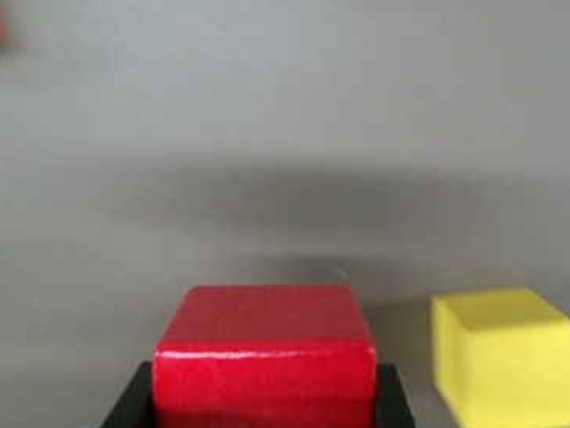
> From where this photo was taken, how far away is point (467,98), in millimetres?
285 mm.
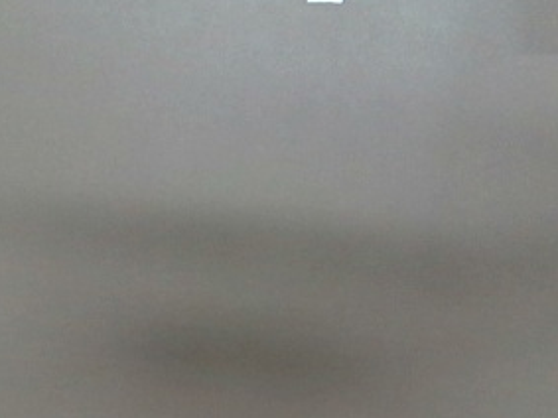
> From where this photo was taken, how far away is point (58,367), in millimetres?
572 mm.
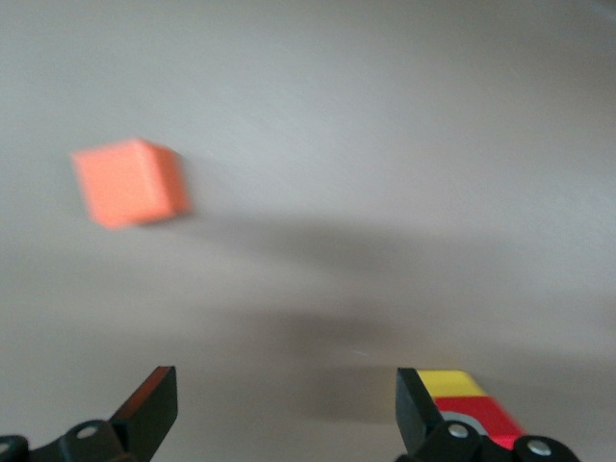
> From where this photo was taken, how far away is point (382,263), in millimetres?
319 mm.
